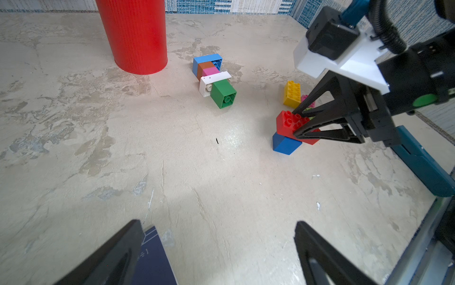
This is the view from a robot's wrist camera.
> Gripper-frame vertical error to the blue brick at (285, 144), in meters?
0.043 m down
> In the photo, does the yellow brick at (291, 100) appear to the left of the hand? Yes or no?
no
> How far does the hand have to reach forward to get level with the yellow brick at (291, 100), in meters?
0.288 m
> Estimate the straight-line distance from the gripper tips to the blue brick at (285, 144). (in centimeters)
21.0 cm
